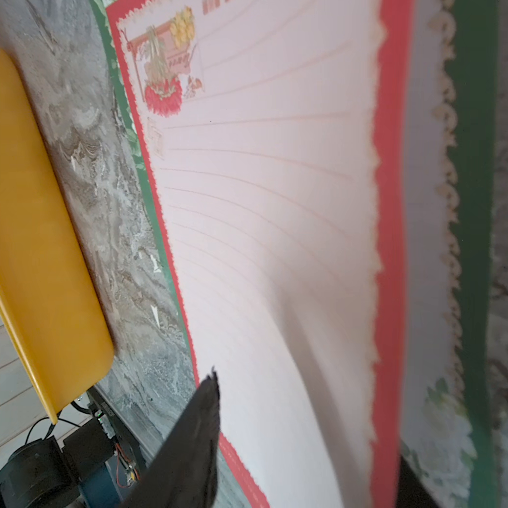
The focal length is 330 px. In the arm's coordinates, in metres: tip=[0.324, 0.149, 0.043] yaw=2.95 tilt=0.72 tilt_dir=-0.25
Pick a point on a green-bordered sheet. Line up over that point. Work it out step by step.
Green-bordered sheet: pixel (471, 176)
Where the gripper would land: (340, 334)
Offset right in the picture: about 0.029 m
Offset up in the picture: about 0.063 m
Picture right, in the arm's axes = (cos(yaw), sin(yaw)) = (cos(2.95), sin(2.95)) = (-0.982, 0.190)
Picture up, in the arm's axes = (-sin(yaw), cos(yaw)) = (-0.190, -0.982)
Move = offset right * picture right + offset up * picture up = 0.029 * (-0.982, 0.190) + 0.063 * (-0.190, -0.982) = (-0.040, -0.056) m
Target = tip + move = (0.324, 0.149) + (-0.040, -0.056) = (0.284, 0.093) m
Length of the move = sqrt((-0.040)^2 + (-0.056)^2) = 0.069 m
Lined up before moving (within 0.02 m)? 0.069 >= 0.02, so no
